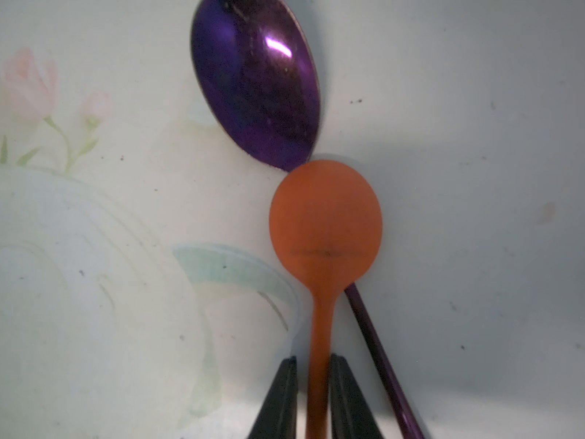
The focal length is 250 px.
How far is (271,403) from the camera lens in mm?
70

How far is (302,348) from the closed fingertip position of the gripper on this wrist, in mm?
5

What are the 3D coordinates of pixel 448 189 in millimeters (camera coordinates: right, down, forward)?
(60, -11, 92)

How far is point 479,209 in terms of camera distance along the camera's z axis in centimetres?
9.0

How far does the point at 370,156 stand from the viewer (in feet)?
0.314

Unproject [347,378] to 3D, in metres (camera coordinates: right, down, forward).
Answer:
(0.018, 0.048, 0.078)

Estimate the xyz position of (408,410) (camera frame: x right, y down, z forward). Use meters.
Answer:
(0.044, 0.067, 0.090)

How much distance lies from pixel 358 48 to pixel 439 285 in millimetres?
92

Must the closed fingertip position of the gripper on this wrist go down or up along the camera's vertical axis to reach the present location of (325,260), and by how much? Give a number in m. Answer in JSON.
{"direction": "up", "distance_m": 0.038}

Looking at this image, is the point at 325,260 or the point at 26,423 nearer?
the point at 325,260

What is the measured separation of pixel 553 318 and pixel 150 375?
0.521ft

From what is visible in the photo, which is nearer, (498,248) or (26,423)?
(498,248)

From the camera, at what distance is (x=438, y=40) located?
0.308 feet

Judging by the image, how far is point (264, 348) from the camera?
0.323 feet

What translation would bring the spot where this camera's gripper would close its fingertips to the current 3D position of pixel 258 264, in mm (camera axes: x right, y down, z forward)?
(-19, -35, 6)

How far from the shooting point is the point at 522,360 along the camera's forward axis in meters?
0.087

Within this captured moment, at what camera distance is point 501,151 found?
90 millimetres

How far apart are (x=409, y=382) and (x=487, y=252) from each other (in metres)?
0.055

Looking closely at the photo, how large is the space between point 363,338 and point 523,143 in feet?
0.302

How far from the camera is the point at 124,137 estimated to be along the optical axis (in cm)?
10.8

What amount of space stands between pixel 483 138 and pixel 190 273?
12.5cm

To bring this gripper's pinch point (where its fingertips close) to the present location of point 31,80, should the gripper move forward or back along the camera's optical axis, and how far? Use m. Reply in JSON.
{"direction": "forward", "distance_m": 0.020}

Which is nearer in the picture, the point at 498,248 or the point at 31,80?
the point at 498,248

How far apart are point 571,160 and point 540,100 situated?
0.93 inches

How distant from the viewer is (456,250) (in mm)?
91
